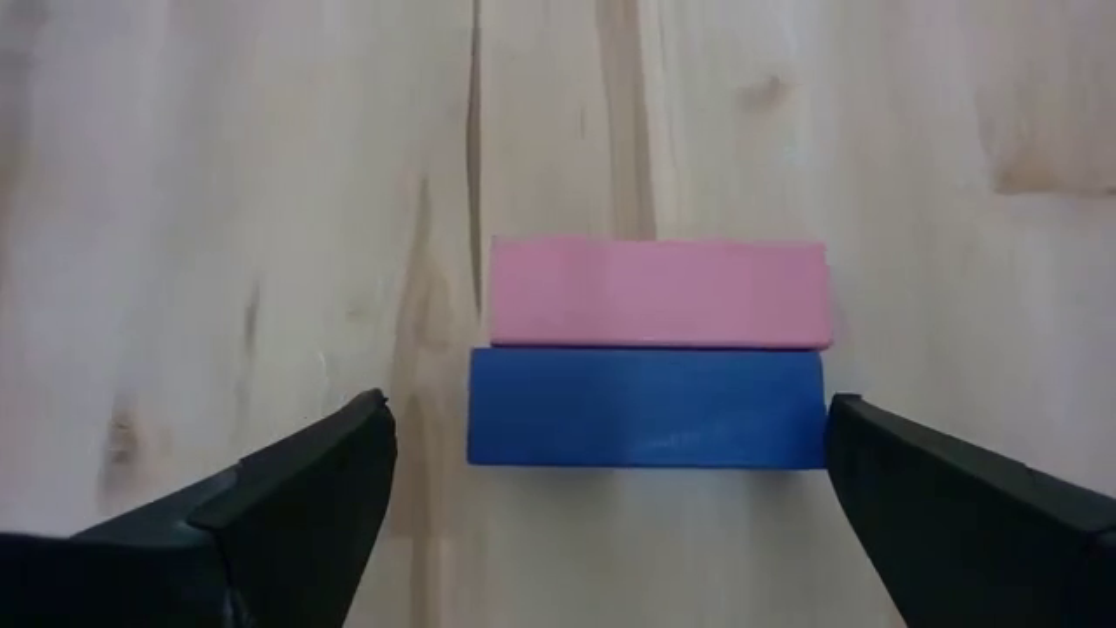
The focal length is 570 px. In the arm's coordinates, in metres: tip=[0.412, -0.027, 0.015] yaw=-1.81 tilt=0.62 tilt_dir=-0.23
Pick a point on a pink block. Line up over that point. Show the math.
Pink block: pixel (658, 292)
Going straight down, the gripper lands at: (612, 421)
Error right in the picture ≈ 0.010 m
Error up in the picture ≈ 0.027 m
Picture right, in the arm's axes = (cos(yaw), sin(yaw)) = (cos(-1.81), sin(-1.81)) = (-0.237, -0.972)
Picture up, in the arm's axes = (-sin(yaw), cos(yaw)) = (0.972, -0.237)
Move = error right · picture right + error up · picture up = 0.010 · (-0.237, -0.972) + 0.027 · (0.972, -0.237) = (0.024, -0.016) m
Target = tip + move = (0.412, -0.027) + (0.024, -0.016) = (0.436, -0.043) m
Distance to move = √(0.024² + (-0.016)²) = 0.029 m
Lined up already (within 0.02 m)? 0.029 ≥ 0.02, so no
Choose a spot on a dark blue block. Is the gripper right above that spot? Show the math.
Dark blue block: pixel (646, 407)
Going straight down, the gripper lands at: (612, 421)
Error right in the picture ≈ 0.007 m
Error up in the picture ≈ 0.003 m
Picture right, in the arm's axes = (cos(yaw), sin(yaw)) = (cos(-1.81), sin(-1.81)) = (-0.237, -0.972)
Picture up, in the arm's axes = (-sin(yaw), cos(yaw)) = (0.972, -0.237)
Move = error right · picture right + error up · picture up = 0.007 · (-0.237, -0.972) + 0.003 · (0.972, -0.237) = (0.001, -0.008) m
Target = tip + move = (0.412, -0.027) + (0.001, -0.008) = (0.413, -0.035) m
Distance to move = √(0.001² + (-0.008)²) = 0.008 m
Lined up (within 0.02 m)? 0.008 < 0.02, so yes
